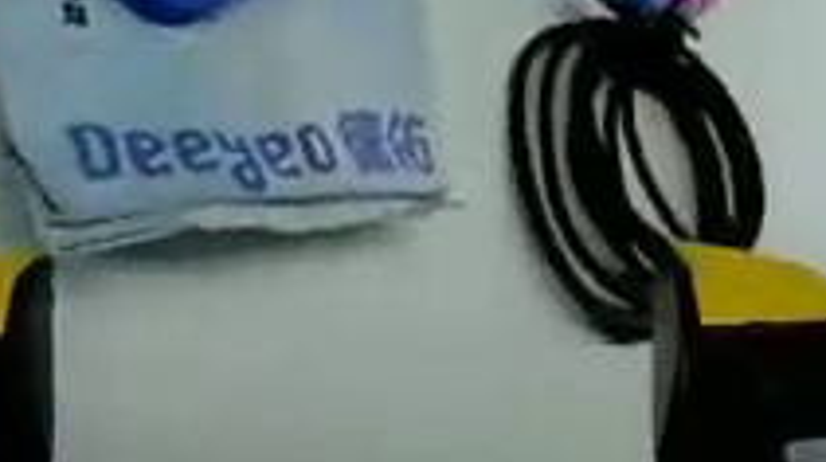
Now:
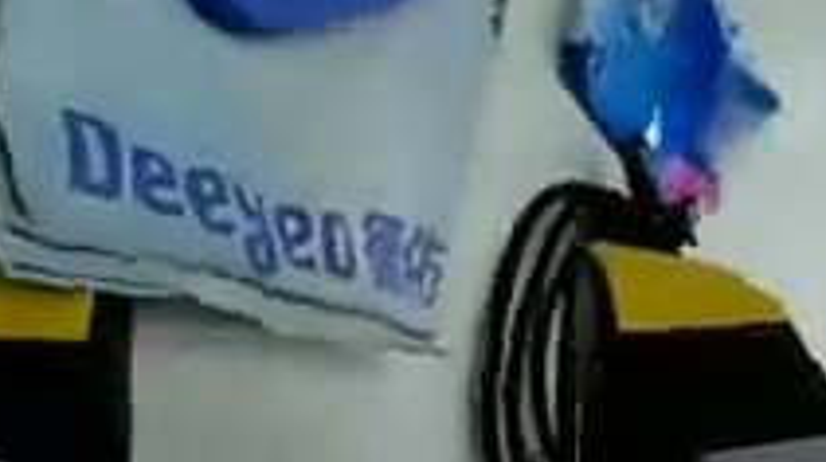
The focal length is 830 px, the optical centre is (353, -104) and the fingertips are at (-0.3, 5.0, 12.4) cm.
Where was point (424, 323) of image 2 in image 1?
[429, 185]
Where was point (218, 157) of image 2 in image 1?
[194, 117]
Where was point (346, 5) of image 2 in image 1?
out of view
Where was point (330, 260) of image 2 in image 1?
[313, 162]
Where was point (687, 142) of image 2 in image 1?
out of view
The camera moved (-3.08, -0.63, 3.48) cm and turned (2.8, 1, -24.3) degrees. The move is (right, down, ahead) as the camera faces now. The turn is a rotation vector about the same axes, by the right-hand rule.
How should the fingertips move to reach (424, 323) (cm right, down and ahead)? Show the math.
In image 1: (429, 185)
Lens distortion: noticeable, but triangulation still works here
With the camera's turn undone = (429, 185) rotated by (-2.8, -1, 24.3) degrees = (280, 233)
Parallax in x = 280 − 424 = -144 px
Pixels from centre = 280 − 353 = -73 px
Depth = (focal length × move right − pixels from centre × move ahead) ÷ parallax = (830 × (-3.08) − (-73) × 3.48) ÷ (-144) = (-2556.4 − (-254.04)) ÷ (-144) = -2302.36 ÷ (-144) = 16.0 cm
Right of the camera ≈ 1.5 cm
Down from the camera ≈ 9.1 cm
From the fingertips = (right, down, depth) − fingertips = (1.5, 9.1, 16.0) − (-0.3, 5.0, 12.4) = (1.8, 4.1, 3.6) cm
Is that point where the fingertips would close? no
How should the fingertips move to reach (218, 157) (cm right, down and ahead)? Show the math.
In image 1: (194, 117)
Lens distortion: small
With the camera's turn undone = (194, 117) rotated by (-2.8, -1, 24.3) degrees = (91, 71)
Parallax in x = 91 − 218 = -127 px
Pixels from centre = 91 − 353 = -262 px
Depth = (focal length × move right − pixels from centre × move ahead) ÷ parallax = (830 × (-3.08) − (-262) × 3.48) ÷ (-127) = (-2556.4 − (-911.76)) ÷ (-127) = -1644.64 ÷ (-127) = 12.9 cm
Right of the camera ≈ -2.2 cm
Down from the camera ≈ 4.3 cm
From the fingertips = (right, down, depth) − fingertips = (-2.2, 4.3, 12.9) − (-0.3, 5.0, 12.4) = (-1.9, -0.7, 0.5) cm
Is that point where the fingertips would close? maybe
